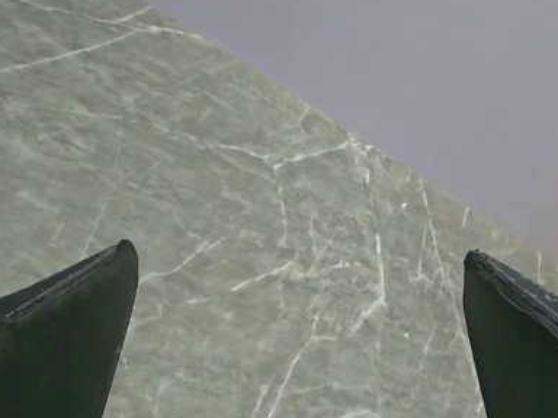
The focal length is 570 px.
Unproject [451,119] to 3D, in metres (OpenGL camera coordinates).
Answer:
(0.227, 0.118, -0.734)

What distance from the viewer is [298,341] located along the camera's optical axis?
493 mm

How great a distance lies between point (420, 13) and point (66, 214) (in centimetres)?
45.1

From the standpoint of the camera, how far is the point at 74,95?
531mm

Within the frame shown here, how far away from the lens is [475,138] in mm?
748

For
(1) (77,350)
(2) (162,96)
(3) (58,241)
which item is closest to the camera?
(1) (77,350)

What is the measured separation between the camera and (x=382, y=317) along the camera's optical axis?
569mm

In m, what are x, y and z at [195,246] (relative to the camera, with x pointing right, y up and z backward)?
(-0.071, -0.032, -0.498)

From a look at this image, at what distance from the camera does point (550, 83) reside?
0.682 meters

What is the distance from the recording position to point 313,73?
722 mm

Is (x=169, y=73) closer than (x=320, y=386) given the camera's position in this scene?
No

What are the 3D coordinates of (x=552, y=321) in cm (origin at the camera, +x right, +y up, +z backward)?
(4.6, -1.9, -9.3)

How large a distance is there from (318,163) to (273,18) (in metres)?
0.184

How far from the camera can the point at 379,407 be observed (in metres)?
0.496

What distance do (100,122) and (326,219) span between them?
0.813 feet

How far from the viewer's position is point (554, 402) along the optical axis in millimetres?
90

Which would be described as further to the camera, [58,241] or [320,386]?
[320,386]

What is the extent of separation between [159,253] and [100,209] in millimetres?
58

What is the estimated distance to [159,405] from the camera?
39.3 cm

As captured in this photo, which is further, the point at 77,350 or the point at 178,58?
the point at 178,58

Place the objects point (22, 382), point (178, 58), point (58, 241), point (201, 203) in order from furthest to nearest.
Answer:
point (178, 58) > point (201, 203) > point (58, 241) > point (22, 382)

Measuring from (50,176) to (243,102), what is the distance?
0.881 ft

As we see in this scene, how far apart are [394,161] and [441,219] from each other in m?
0.102
